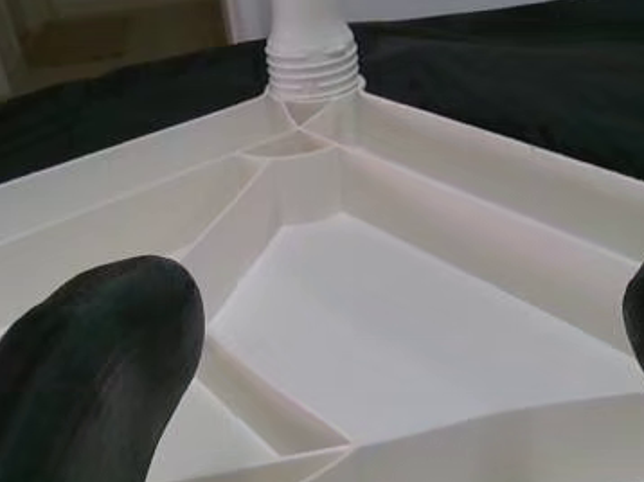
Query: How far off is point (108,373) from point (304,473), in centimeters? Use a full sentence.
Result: The segment joining point (304,473) and point (108,373) has a length of 11.4 cm.
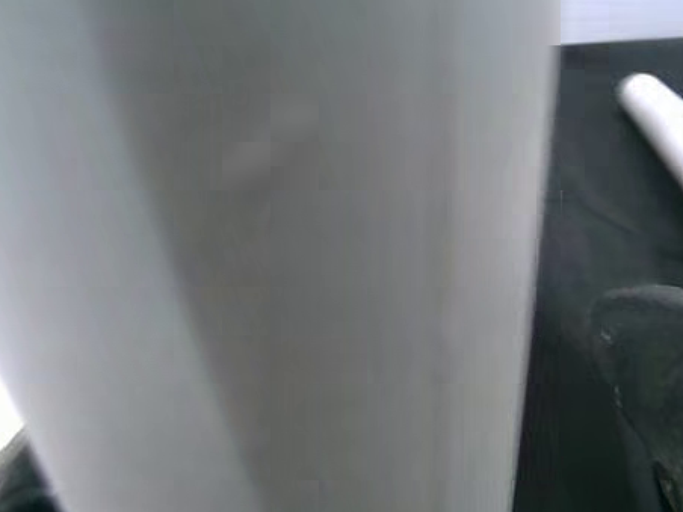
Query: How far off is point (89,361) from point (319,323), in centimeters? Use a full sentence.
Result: The segment joining point (319,323) and point (89,361) has a length of 2.8 cm.
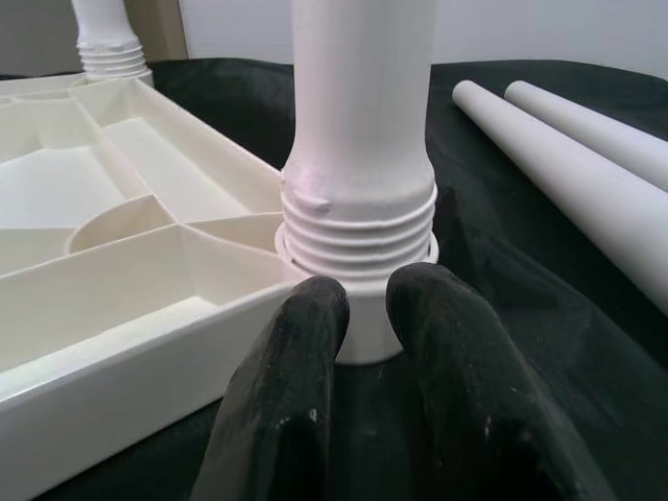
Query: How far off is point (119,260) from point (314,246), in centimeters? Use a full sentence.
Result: The segment joining point (314,246) and point (119,260) has a length of 6.9 cm.
